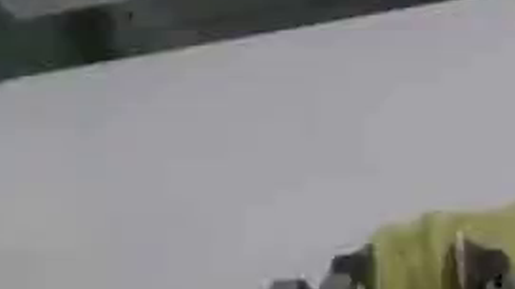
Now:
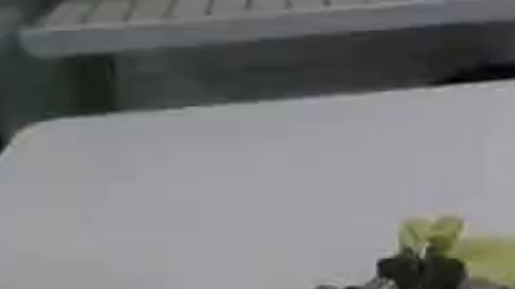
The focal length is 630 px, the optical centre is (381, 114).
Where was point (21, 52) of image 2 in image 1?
[3, 14]
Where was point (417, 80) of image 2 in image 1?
[429, 7]
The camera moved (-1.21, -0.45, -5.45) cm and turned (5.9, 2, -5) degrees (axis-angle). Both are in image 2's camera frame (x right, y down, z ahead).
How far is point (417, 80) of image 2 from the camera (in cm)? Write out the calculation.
Match in image 1: (429, 7)
Lens distortion: small
With the camera's turn undone = (429, 7) rotated by (-5.9, -2, 5) degrees = (413, 76)
Parallax in x = 413 - 417 = -4 px, too small to triangulate
Depth ≈ 131.6 cm
